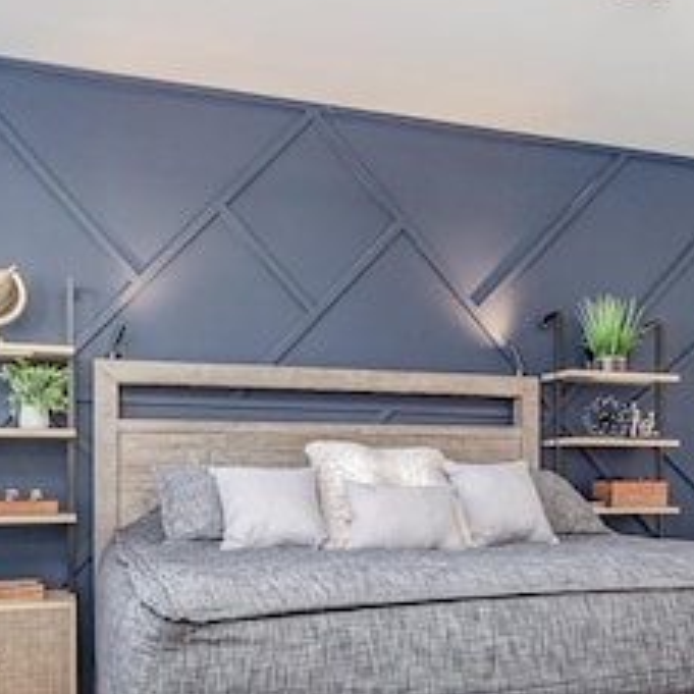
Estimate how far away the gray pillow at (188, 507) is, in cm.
333.2
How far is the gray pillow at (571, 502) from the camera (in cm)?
384.2
